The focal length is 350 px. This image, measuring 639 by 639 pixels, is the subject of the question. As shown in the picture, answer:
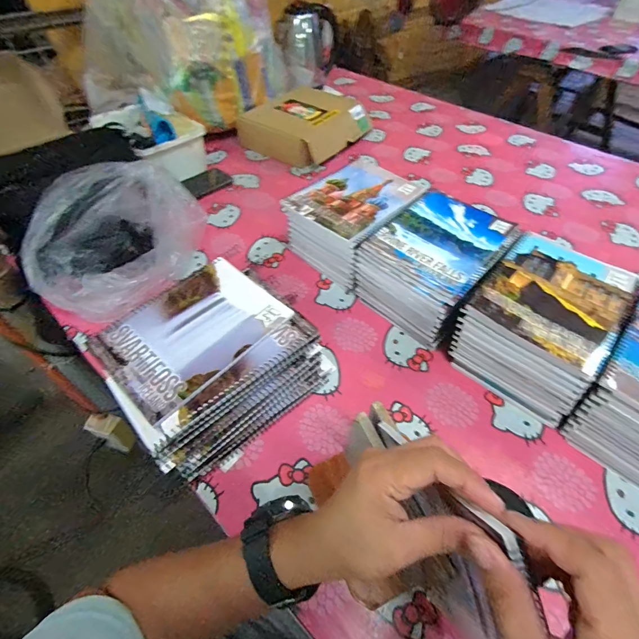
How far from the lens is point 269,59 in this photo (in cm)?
92.3

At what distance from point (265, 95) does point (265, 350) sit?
0.845 meters

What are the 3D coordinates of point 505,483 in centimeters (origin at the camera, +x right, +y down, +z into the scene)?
(22.0, 19.4, 41.9)

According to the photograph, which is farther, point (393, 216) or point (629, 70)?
point (629, 70)

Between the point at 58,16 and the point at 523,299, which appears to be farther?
the point at 58,16

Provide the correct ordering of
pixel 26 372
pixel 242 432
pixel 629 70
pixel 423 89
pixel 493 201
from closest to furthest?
pixel 242 432, pixel 26 372, pixel 493 201, pixel 629 70, pixel 423 89

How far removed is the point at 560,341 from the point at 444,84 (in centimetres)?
201.2

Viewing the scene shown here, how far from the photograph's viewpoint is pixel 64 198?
21.70 inches

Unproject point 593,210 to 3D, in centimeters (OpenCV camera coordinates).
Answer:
(59.2, -23.5, 76.6)

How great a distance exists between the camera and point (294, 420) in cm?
46.9

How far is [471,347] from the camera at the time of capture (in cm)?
47.7

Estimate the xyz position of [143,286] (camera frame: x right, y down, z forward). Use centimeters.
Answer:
(-26.1, -4.9, 52.4)

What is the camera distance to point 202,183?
0.782 metres

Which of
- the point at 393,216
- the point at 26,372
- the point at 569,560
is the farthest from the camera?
the point at 26,372

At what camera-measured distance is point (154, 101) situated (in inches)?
32.53

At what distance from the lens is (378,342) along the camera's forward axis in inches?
21.61

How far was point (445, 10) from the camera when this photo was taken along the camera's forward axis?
1585 mm

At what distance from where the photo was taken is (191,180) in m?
0.775

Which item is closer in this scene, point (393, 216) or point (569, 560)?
point (569, 560)

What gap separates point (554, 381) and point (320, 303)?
13.48 inches

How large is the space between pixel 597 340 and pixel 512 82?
1947 millimetres

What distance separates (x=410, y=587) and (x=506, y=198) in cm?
76.8

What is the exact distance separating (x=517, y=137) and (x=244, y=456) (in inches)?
41.72
